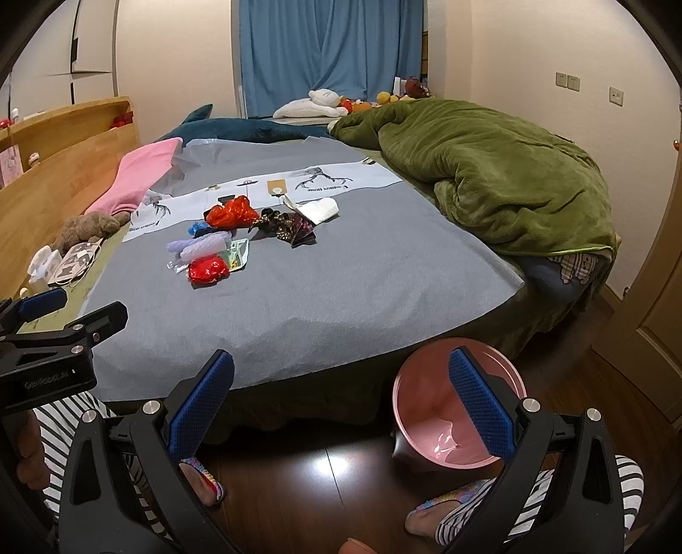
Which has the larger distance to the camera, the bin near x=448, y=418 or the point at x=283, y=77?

The point at x=283, y=77.

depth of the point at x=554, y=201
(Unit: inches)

15.0 in.

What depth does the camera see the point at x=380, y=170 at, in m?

0.850 m.

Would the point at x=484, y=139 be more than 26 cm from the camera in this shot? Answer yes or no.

Yes.

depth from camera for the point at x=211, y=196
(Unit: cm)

73.6 cm.

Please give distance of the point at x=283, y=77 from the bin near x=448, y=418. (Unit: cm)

241.8 cm.

